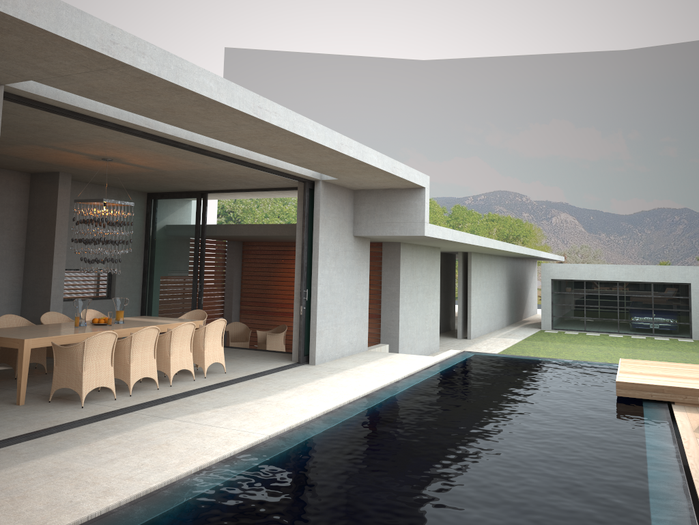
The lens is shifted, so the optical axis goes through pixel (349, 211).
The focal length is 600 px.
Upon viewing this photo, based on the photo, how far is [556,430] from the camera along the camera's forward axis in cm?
665

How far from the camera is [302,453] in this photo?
5621mm

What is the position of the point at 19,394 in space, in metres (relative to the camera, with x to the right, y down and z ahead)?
(-3.85, 2.13, 7.03)

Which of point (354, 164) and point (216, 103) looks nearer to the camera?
point (216, 103)

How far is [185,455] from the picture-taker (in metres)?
5.44

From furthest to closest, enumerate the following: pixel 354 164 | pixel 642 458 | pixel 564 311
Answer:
pixel 564 311 → pixel 354 164 → pixel 642 458

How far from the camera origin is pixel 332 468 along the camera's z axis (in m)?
5.21

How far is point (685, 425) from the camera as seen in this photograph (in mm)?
6989

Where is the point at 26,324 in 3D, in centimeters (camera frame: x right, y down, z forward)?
(-494, 172, 923)

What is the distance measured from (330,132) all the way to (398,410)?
361 cm

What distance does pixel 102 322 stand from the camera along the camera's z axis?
28.8ft

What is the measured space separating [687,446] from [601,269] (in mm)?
19614

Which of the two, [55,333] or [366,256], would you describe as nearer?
[55,333]

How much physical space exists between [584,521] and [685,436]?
3010 mm

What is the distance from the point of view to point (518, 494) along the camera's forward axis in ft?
15.5

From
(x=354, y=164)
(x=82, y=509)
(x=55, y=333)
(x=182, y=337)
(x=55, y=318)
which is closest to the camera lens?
(x=82, y=509)

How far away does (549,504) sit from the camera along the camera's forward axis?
454 centimetres

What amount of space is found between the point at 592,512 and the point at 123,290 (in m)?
10.8

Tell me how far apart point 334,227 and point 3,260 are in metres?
5.80

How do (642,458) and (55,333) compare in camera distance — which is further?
(55,333)

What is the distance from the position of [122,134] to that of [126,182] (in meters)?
4.74

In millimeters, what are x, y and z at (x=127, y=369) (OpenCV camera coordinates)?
(-2840, 2013, 7712)

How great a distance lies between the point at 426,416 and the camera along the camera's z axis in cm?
714
